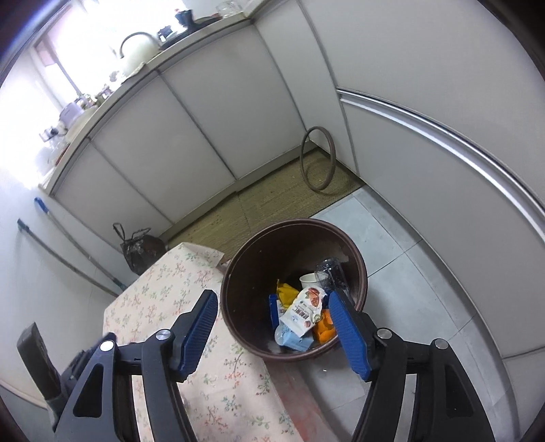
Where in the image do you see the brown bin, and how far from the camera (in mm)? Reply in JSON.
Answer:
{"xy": [235, 326], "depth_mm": 333}

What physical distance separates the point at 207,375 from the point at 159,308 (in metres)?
0.236

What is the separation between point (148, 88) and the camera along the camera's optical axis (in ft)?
1.717

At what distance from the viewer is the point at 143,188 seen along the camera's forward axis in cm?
80.0

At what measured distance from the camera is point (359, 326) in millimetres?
83

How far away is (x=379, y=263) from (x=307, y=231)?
305 millimetres

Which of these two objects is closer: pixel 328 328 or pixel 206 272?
pixel 328 328

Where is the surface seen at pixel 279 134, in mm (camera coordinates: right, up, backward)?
(26, 468, -858)

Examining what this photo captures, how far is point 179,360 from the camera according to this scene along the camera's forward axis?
65 millimetres

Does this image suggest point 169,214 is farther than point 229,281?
Yes

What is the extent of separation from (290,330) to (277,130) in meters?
0.807

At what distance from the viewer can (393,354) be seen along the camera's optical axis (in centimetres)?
6.2

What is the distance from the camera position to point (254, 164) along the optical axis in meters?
0.929

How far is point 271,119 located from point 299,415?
977mm

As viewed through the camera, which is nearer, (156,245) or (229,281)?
(229,281)

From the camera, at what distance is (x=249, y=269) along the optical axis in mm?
429

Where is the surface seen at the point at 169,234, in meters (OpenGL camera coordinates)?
(-0.559, 0.024, -1.027)

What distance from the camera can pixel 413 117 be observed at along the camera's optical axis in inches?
10.19
